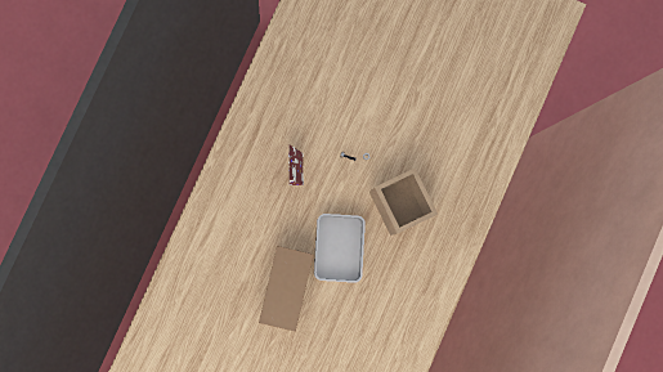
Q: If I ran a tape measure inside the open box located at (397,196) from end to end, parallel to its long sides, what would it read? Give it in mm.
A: 81
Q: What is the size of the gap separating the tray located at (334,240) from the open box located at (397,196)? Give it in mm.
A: 38
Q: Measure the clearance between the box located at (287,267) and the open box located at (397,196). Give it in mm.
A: 159
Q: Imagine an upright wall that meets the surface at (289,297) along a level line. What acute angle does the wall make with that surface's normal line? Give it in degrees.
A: 0
